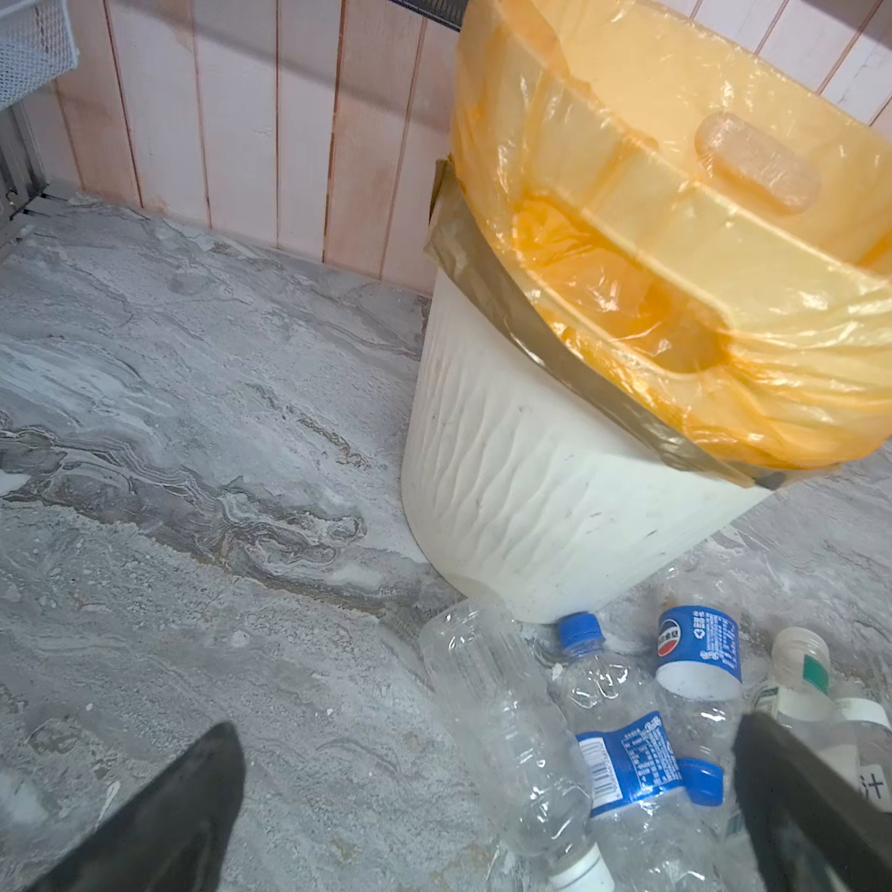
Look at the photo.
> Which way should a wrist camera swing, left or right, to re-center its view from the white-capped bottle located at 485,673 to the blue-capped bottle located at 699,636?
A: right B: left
A
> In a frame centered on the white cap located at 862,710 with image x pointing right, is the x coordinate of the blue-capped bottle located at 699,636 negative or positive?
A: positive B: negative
B
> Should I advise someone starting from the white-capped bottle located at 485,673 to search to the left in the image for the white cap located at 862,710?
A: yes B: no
B
